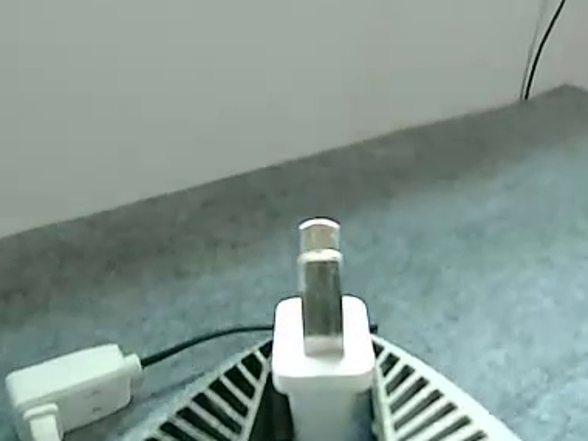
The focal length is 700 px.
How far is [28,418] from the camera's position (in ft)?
0.951

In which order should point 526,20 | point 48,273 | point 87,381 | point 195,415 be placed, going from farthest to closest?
point 526,20 > point 48,273 > point 87,381 > point 195,415

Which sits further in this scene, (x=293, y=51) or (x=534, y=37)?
(x=534, y=37)

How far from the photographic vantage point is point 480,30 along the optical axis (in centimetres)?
65.4

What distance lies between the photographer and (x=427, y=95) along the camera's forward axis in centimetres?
64.9

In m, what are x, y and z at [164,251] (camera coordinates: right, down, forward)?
(-0.082, 0.020, 0.454)

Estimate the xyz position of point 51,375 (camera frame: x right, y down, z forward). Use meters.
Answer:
(-0.103, 0.066, 0.306)

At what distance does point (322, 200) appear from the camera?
1.708ft

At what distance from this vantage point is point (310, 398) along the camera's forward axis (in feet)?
0.376

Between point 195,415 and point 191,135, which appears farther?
point 191,135

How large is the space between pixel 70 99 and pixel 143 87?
4.9 cm

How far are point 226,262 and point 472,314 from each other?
6.10 inches

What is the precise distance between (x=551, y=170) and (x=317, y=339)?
1.660 ft

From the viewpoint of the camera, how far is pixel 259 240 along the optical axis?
1.535 feet

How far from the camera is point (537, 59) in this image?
2.335 feet

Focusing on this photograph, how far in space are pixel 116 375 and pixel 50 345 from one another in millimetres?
72

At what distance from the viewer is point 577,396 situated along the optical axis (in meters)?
0.324

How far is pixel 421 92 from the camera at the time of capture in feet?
2.111

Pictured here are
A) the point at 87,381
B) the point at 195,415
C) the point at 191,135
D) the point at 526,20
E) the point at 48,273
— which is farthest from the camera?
the point at 526,20

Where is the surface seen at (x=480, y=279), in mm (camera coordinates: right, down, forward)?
(115, 36, 425)

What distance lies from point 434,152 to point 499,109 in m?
0.145

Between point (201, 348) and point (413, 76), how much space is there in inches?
14.38

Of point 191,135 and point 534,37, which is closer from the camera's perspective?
point 191,135
